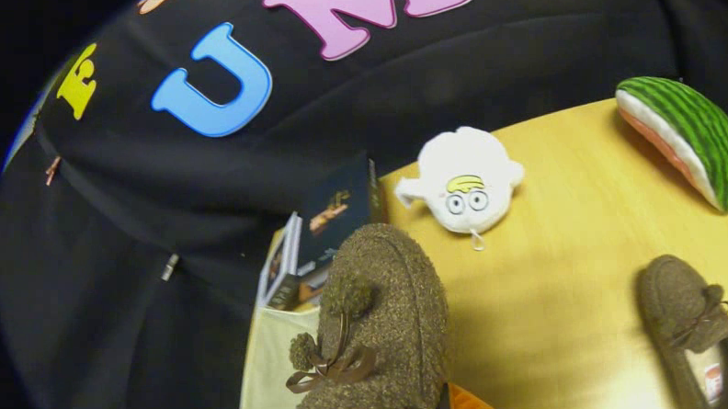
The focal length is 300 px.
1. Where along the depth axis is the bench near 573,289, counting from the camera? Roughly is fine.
0.29 m or so.
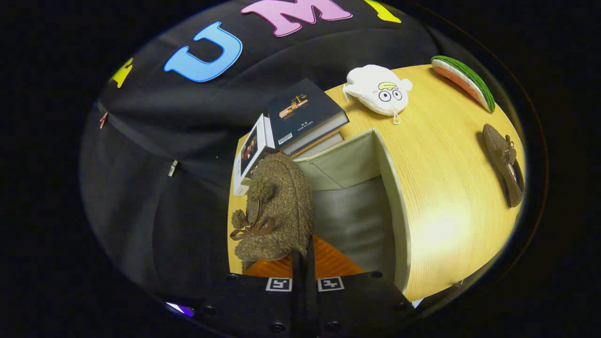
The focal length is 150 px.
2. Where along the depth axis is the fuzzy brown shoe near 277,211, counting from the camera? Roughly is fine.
0.13 m or so.
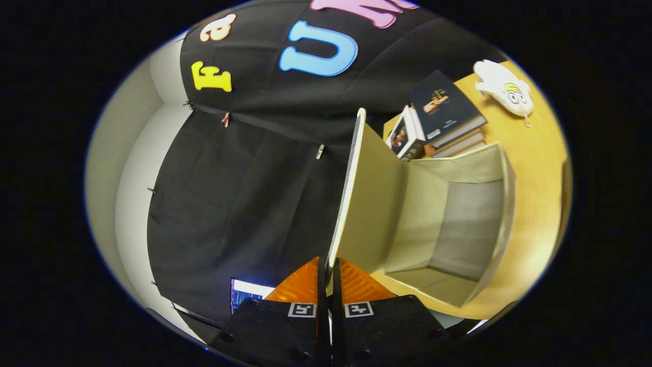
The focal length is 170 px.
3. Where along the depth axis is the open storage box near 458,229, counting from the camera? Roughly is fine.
0.28 m or so.
